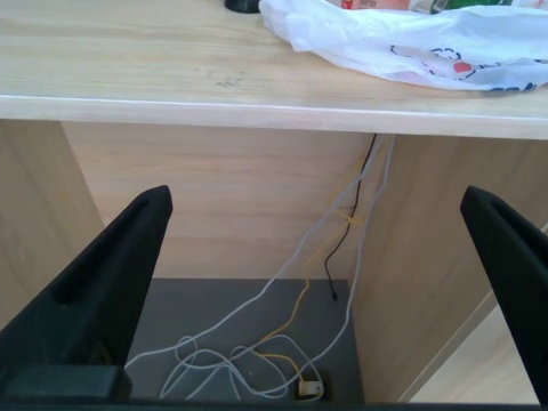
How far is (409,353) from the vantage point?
2.380 feet

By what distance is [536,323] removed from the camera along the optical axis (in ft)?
0.29

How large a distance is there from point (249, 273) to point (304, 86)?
0.99 m

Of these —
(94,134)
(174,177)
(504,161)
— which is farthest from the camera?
(174,177)

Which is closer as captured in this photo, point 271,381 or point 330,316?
point 271,381

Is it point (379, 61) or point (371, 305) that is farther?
point (371, 305)

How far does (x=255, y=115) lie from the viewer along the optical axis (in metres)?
0.26

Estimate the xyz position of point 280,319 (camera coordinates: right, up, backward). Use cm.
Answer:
(2.2, -34.9, -114.0)

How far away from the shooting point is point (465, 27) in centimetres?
26.8

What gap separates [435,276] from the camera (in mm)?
614

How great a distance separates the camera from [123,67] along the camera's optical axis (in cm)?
29.1

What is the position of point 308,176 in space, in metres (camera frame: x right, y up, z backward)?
(0.089, 0.071, -0.928)

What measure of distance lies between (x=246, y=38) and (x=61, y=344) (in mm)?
327

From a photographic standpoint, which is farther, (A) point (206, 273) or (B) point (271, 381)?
(A) point (206, 273)

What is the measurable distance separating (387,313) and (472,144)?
464mm

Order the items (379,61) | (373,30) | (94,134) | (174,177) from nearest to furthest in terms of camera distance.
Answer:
1. (373,30)
2. (379,61)
3. (94,134)
4. (174,177)

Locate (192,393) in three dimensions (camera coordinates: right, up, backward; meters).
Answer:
(-0.220, -0.512, -1.019)

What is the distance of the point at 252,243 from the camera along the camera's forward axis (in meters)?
1.11

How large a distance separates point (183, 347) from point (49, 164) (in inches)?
23.95

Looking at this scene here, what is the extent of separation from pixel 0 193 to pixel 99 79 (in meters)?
0.52

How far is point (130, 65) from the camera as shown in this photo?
0.29 m

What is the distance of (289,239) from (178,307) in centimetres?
40.4

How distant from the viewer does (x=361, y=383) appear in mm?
1034
